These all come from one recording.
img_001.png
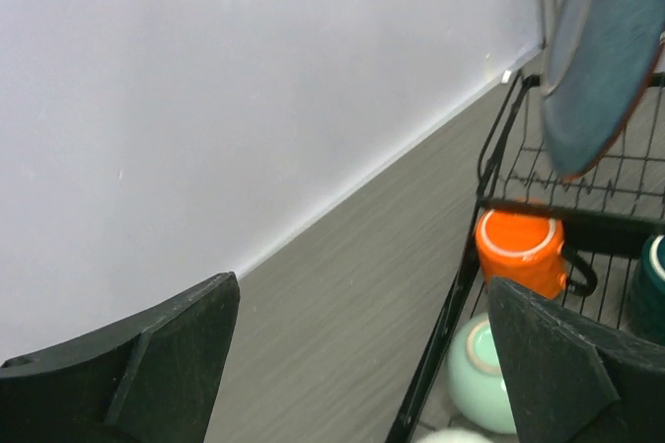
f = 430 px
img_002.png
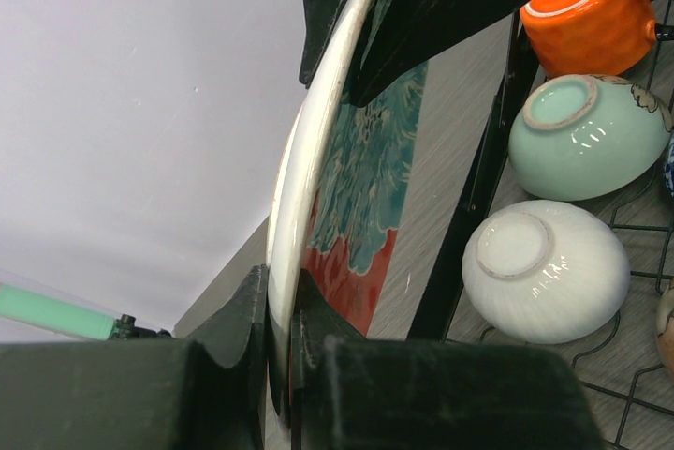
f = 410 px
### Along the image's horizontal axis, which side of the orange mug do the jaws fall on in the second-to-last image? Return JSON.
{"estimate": "left"}

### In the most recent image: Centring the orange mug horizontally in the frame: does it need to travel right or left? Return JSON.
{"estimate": "left"}

